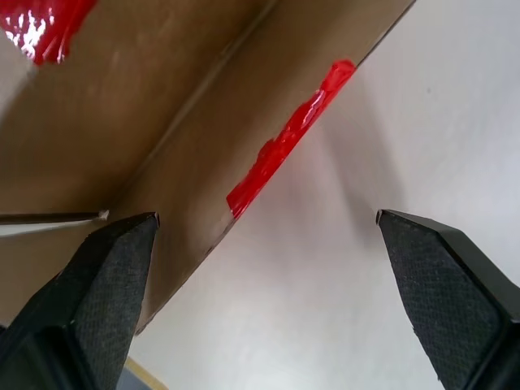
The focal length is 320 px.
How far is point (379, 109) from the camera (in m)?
0.109
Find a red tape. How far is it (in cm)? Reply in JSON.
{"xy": [277, 149], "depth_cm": 7.2}
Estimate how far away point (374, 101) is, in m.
0.109
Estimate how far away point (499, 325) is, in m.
0.057
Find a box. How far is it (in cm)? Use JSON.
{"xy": [165, 125], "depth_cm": 11.5}
